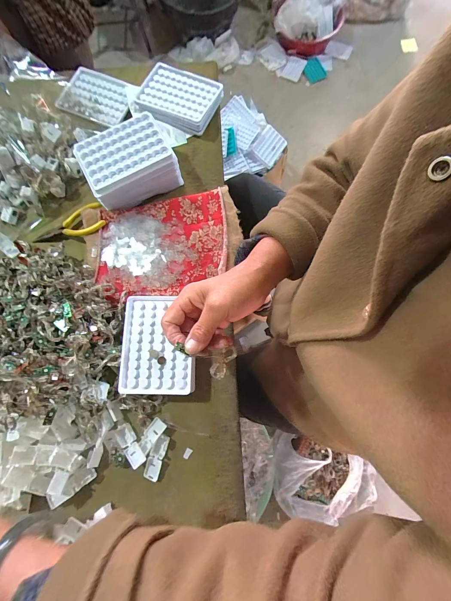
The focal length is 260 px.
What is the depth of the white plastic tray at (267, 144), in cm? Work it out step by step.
Edge pixels: (279, 133), (258, 160)
Real span ≈ 11.7 cm
Span in the image = √((279 - 258)² + (160 - 133)²) = 34 px
Depth = focal length × real span / span in the image = 260 × 11.7 / 34 = 89.5 cm
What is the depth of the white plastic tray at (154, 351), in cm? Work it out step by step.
Edge pixels: (156, 296), (156, 395)
Real span ≈ 13.5 cm
Span in the image = 395 - 296 = 99 px
Depth = focal length × real span / span in the image = 260 × 13.5 / 99 = 35.5 cm
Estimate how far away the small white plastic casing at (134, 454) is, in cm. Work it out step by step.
Edge pixels: (129, 445), (140, 466)
Real span ≈ 3.1 cm
Span in the image = √((140 - 129)² + (466 - 445)²) = 24 px
Depth = focal length × real span / span in the image = 260 × 3.1 / 24 = 33.6 cm
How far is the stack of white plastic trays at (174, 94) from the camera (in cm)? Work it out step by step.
Edge pixels: (144, 81), (215, 113)
Real span ≈ 13.5 cm
Span in the image = √((215 - 144)² + (113 - 81)²) = 78 px
Depth = focal length × real span / span in the image = 260 × 13.5 / 78 = 45.0 cm
